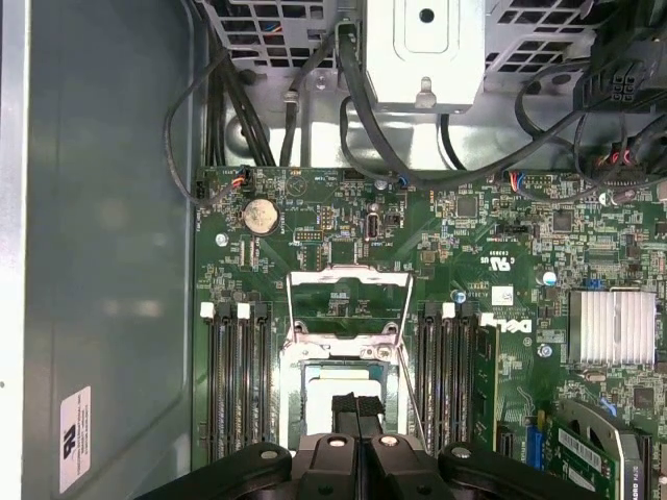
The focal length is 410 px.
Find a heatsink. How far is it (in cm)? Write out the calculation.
Pixel: (614, 326)
Edge pixels: (569, 328), (655, 328)
Size in the image = 655 − 569 = 86 px
Real size ≈ 4.9 cm
Distance = focal length × real size / size in the image = 410 × 4.9 / 86 = 23.4 cm
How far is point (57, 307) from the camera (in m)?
0.126
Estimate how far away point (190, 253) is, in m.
0.244
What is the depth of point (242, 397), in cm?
24.6
